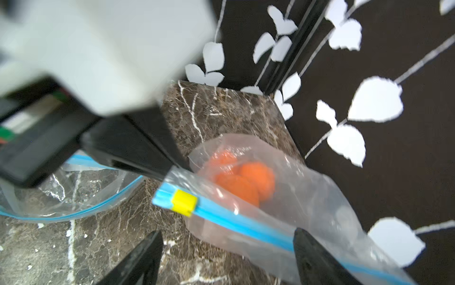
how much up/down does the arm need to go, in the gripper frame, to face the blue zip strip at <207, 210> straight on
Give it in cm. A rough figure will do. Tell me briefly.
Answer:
Just 1 cm up.
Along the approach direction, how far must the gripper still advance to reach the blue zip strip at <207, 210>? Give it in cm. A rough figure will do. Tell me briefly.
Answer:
Looks like 1 cm.
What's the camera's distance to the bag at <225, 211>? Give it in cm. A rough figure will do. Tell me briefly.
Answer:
11 cm or so.
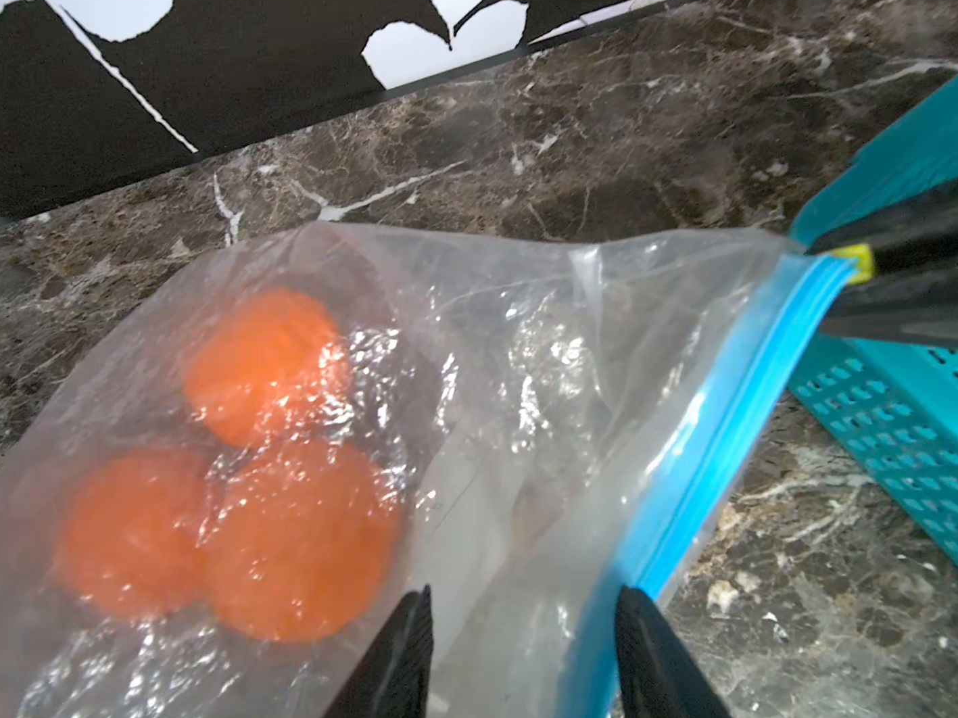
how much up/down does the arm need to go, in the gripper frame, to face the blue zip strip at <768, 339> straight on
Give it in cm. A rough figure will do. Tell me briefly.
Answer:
Just 5 cm up.
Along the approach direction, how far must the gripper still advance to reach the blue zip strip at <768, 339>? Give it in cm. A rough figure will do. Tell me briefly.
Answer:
Looks like 2 cm.
